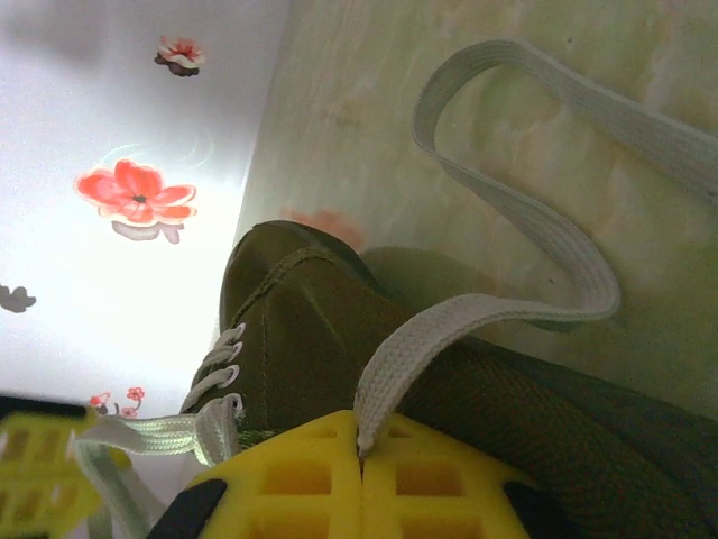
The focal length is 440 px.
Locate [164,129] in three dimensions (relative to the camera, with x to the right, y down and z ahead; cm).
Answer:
(-20.9, -14.9, 46.9)

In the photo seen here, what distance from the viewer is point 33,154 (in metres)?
0.44

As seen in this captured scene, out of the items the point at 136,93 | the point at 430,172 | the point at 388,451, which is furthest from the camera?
the point at 136,93

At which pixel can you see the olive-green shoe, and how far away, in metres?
(304, 338), 0.142 metres

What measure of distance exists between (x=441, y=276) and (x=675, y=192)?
0.246ft

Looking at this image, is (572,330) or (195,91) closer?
(572,330)

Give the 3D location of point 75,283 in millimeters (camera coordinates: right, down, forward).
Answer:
(-323, 16, 498)

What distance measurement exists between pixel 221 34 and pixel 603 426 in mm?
501

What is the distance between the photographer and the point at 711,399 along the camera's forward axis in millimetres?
75

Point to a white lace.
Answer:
(471, 320)

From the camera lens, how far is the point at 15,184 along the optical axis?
17.49 inches

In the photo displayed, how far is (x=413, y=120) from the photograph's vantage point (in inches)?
6.62

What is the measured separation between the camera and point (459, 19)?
16.4cm

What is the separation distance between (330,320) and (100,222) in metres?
0.45

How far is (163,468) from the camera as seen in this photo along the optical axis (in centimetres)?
61.8

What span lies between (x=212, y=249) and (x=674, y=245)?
511 millimetres

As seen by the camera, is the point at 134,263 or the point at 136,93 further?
the point at 134,263

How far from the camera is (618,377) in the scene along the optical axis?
3.52 inches

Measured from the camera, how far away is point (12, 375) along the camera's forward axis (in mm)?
514

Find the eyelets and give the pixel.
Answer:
[233,373]
